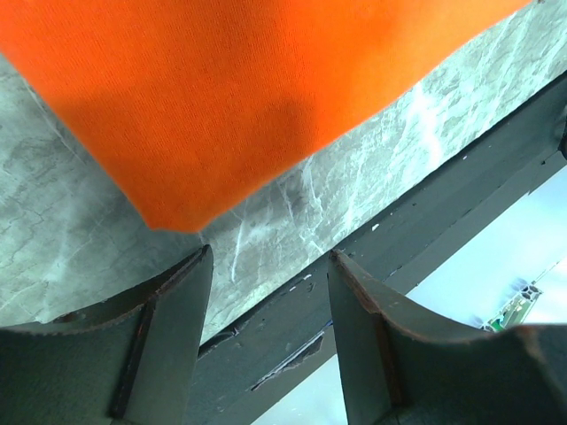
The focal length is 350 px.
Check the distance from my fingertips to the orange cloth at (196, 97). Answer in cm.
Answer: Roughly 7.5 cm.
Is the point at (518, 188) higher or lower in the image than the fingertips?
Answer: Higher.
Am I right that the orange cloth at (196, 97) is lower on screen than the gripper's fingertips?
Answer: No.
